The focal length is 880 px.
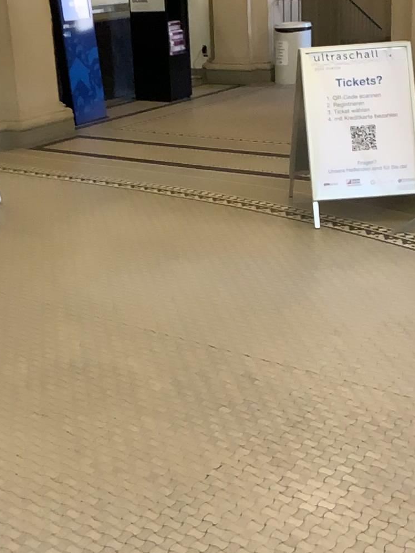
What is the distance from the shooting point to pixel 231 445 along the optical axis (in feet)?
9.59

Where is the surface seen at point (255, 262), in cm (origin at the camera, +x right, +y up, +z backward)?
(25, 7, -460)

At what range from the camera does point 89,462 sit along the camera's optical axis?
285 cm

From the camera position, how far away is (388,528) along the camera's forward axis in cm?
248

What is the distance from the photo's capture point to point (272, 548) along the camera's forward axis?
2416 millimetres

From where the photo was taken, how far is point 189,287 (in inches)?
169

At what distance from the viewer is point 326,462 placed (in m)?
2.81

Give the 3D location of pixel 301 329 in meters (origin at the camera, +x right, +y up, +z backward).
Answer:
(0.40, -0.22, -3.79)

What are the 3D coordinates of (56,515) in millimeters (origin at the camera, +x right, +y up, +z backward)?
(-436, -690, -2581)

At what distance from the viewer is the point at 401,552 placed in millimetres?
2384

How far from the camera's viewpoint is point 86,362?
3.53 meters

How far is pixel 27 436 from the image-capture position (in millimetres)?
3000
